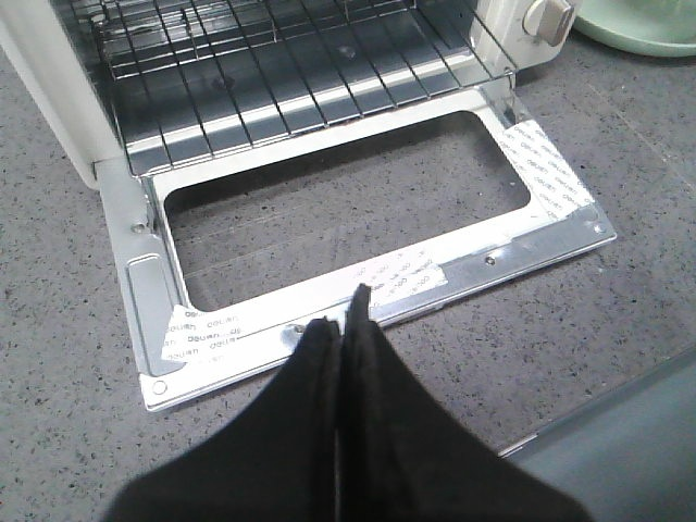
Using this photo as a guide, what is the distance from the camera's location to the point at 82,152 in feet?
1.047

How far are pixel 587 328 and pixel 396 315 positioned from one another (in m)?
0.126

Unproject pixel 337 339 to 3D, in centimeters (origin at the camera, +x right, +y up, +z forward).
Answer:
(-0.3, -2.3, 11.9)

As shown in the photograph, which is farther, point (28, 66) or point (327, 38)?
point (327, 38)

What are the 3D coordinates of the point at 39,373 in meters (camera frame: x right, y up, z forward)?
(-0.176, -0.078, 0.305)

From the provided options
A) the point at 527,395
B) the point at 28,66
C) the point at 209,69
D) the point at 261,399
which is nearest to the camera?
the point at 261,399

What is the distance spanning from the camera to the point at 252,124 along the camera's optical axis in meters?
0.357

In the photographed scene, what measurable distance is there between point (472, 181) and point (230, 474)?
13.88 inches

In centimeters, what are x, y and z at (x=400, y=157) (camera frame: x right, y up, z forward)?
(3.9, 6.0, 40.0)

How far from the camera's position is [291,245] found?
0.356m

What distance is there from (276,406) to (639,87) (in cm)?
47.2

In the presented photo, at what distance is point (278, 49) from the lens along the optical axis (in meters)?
0.404

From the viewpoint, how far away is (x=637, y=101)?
17.33 inches

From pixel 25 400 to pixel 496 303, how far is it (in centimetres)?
27.9

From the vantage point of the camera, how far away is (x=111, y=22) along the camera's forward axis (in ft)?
1.312

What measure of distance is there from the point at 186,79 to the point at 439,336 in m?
0.249

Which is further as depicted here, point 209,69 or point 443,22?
point 443,22

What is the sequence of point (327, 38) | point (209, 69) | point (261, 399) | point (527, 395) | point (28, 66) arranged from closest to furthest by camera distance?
point (261, 399) < point (28, 66) < point (527, 395) < point (209, 69) < point (327, 38)

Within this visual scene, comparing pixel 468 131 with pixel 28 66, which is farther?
pixel 468 131

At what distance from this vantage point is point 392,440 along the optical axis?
2.78 inches

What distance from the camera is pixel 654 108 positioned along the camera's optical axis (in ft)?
1.433

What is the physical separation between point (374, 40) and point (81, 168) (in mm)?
230

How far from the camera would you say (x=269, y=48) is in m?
0.404
